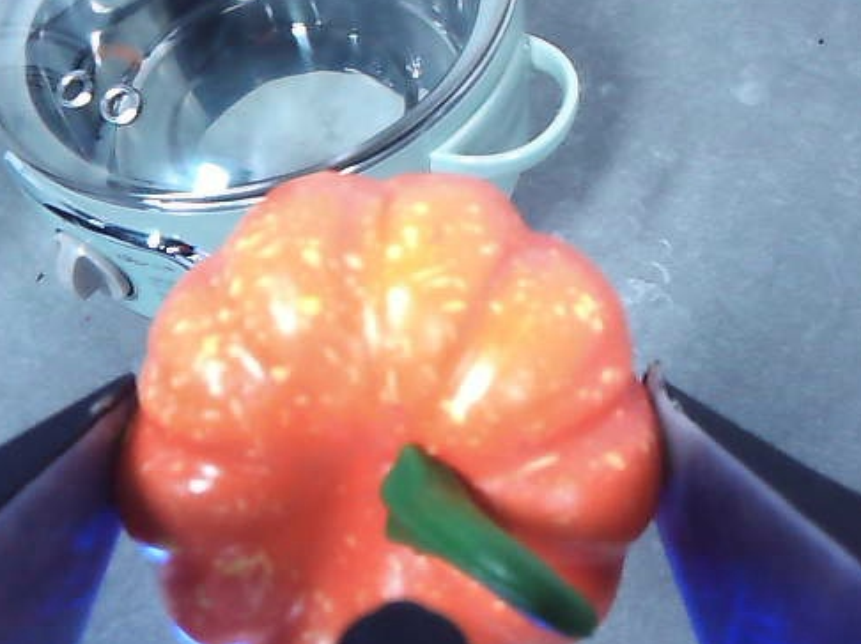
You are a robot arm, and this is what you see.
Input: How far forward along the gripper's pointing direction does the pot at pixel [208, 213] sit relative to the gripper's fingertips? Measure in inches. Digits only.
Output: 6.4
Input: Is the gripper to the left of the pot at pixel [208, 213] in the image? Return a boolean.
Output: False
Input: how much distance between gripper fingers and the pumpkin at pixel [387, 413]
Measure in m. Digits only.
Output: 0.041
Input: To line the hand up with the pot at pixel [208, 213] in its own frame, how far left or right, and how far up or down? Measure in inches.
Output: 2.6 to the left, then 0.9 down
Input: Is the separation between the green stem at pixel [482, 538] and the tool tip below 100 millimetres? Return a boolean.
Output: True
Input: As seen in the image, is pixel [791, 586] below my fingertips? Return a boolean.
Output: True
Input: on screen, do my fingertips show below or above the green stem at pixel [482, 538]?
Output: Above
